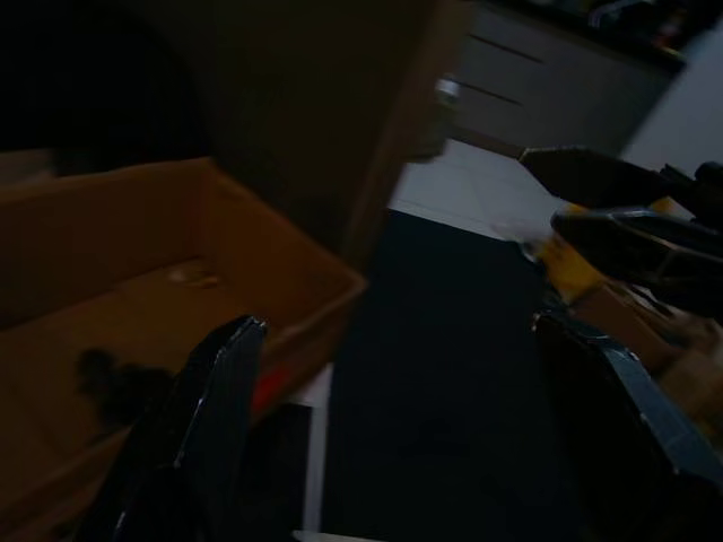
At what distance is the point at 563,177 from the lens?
22.6cm

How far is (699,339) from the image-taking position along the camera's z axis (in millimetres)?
1143

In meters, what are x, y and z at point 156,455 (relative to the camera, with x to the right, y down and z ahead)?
(-0.030, 0.027, 0.065)

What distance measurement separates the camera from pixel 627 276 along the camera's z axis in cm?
17.4

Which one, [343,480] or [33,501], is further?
[343,480]

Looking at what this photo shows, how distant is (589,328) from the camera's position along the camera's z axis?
9.1cm

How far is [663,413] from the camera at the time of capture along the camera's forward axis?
0.228 feet

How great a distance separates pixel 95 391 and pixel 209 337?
495mm

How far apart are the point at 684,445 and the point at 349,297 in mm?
434

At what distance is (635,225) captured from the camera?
0.152 metres

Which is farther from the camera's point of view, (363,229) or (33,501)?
(363,229)

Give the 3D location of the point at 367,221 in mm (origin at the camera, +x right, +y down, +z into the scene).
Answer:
(2, -85, 831)

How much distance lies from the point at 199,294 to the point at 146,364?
142 millimetres

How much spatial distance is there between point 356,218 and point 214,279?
0.271 metres

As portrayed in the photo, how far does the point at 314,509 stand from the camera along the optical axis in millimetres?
816

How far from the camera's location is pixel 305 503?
0.820 metres

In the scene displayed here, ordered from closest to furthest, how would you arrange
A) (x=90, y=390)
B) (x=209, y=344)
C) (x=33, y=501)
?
(x=209, y=344) → (x=33, y=501) → (x=90, y=390)

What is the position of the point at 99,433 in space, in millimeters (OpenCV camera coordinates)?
(-273, 168, 467)

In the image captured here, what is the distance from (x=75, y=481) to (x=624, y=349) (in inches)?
14.17

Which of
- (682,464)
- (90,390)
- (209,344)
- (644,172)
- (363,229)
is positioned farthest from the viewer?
(363,229)

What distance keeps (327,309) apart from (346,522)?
0.541 m

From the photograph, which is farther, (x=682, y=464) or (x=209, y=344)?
(x=209, y=344)

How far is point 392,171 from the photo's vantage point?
0.774m
